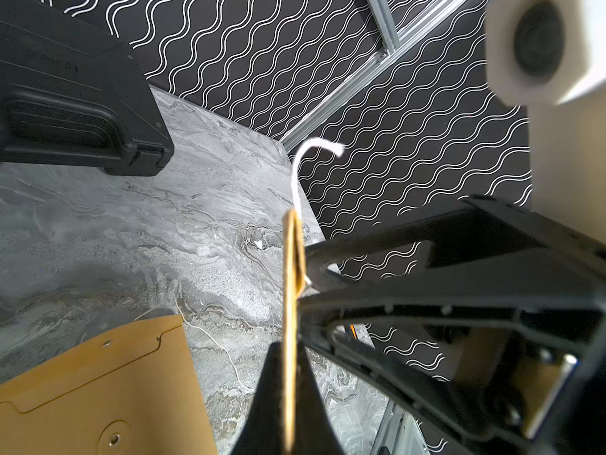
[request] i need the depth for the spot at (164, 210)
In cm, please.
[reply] 34.6 centimeters.
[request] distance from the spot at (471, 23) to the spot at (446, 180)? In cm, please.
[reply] Just about 34.9 centimeters.
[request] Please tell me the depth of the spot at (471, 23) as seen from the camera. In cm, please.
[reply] Looks like 60.0 centimeters.
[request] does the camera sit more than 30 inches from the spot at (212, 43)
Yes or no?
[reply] No.
